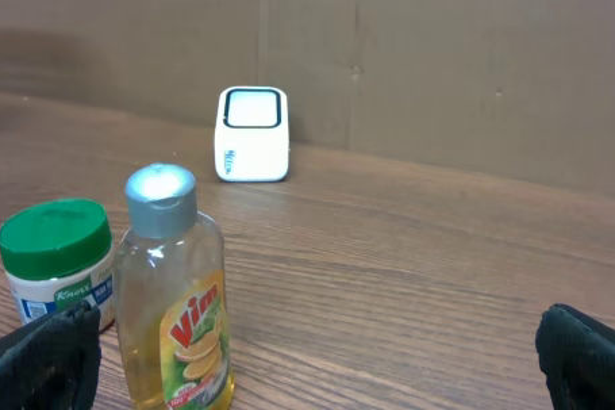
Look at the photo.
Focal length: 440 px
- The bottle at (173, 321): left or right of the hand?
= left
- What's the approach-axis offset to the bottle at (173, 321) from the fingertips? Report lengths in inches. Round it. Leave out the unit.
= 4
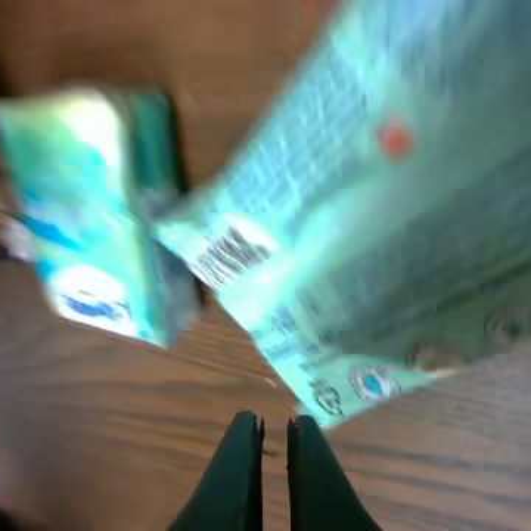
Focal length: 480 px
- The green packet at (83, 137): left or right of the hand?
= left
- What's the approach-axis offset to the green packet at (83, 137) from the fingertips? Report lengths in inches. Round it. Leave out the unit.
= 2
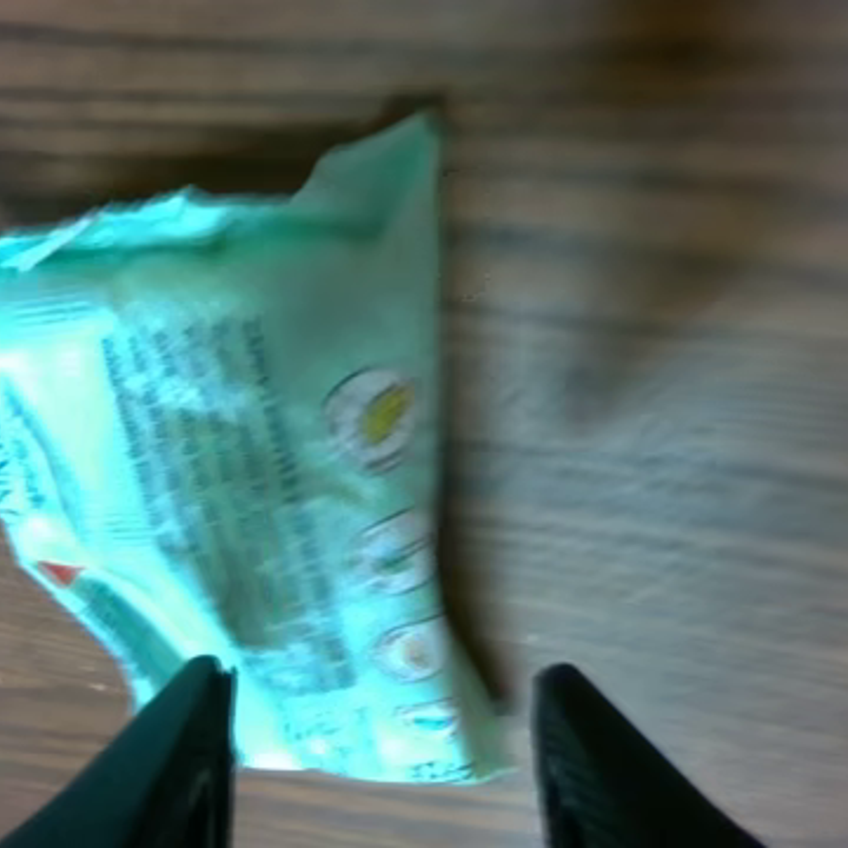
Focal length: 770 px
- The green packet at (156, 366): left or right of the hand?
= left
